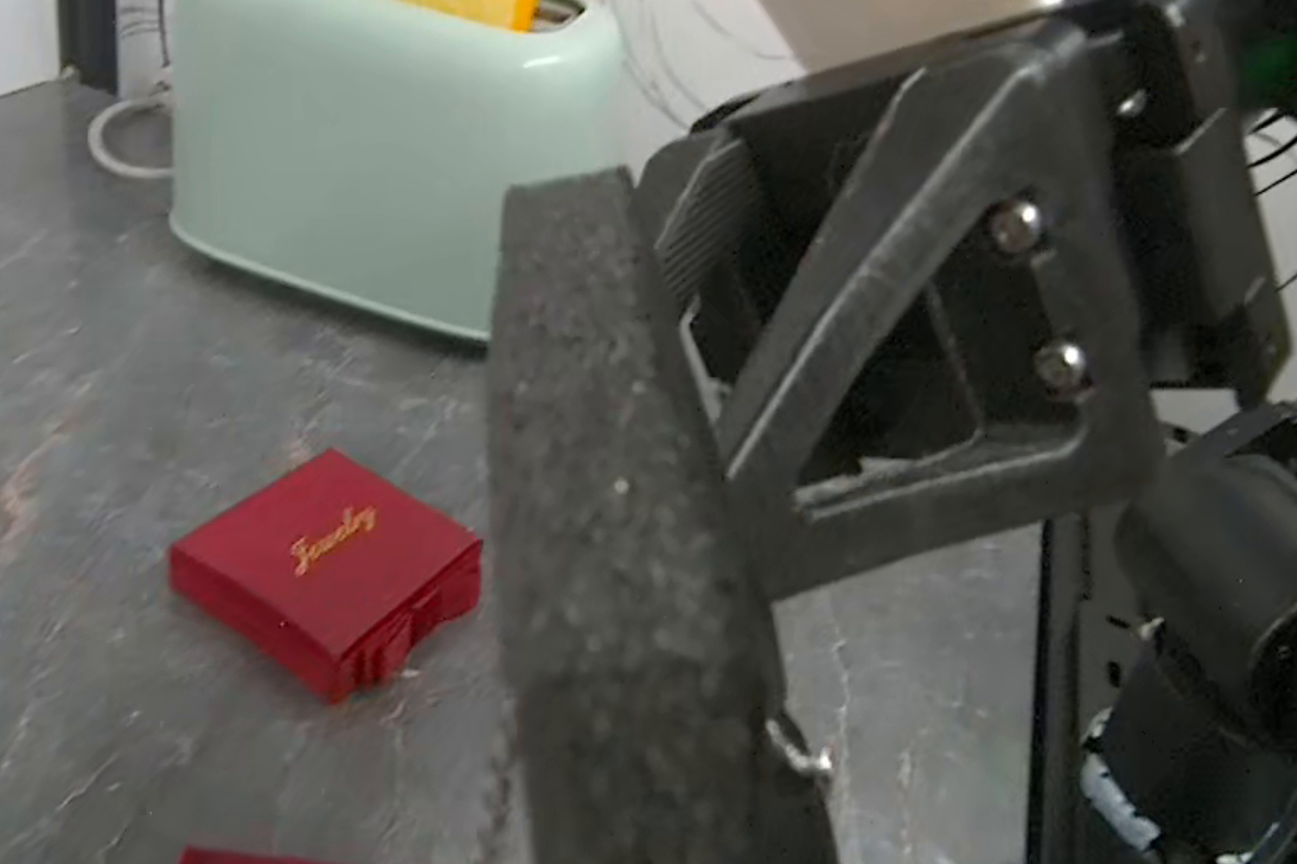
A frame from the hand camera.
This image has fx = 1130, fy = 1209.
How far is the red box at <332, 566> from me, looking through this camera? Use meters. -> ~0.429 m
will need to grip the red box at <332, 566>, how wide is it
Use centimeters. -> ~8.8 cm
